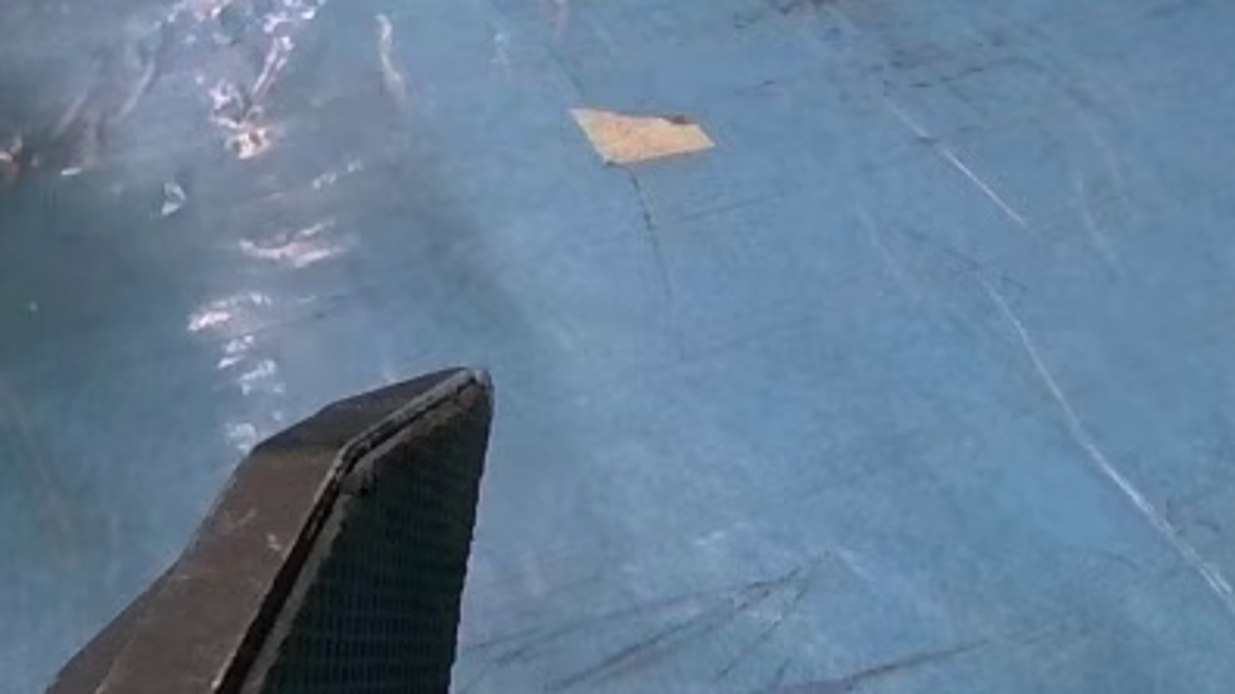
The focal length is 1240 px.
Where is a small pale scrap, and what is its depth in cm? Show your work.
Position in the image: (620, 138)
Endpoints: (586, 136), (707, 136)
Apparent size = 707 - 586 = 121 px
Actual size ~ 2.6 cm
Distance from the camera = focal length * actual size / apparent size = 1240 * 2.6 / 121 = 26.6 cm
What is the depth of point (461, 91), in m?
0.28
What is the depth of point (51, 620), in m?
0.16
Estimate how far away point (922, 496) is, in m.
0.19
